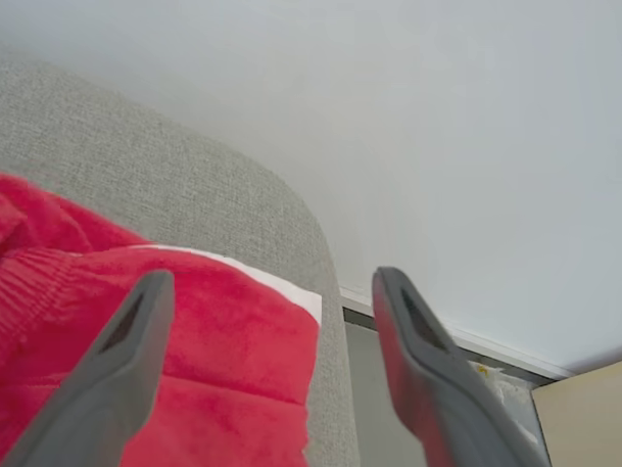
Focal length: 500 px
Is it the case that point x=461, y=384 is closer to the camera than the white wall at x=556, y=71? Yes.
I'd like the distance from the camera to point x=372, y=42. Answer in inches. 15.2 in.
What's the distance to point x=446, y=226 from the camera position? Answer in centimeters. 53.5 cm.
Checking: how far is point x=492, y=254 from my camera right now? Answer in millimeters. 569 mm.
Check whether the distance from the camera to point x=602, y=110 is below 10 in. No.
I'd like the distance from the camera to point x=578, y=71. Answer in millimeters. 408 mm.
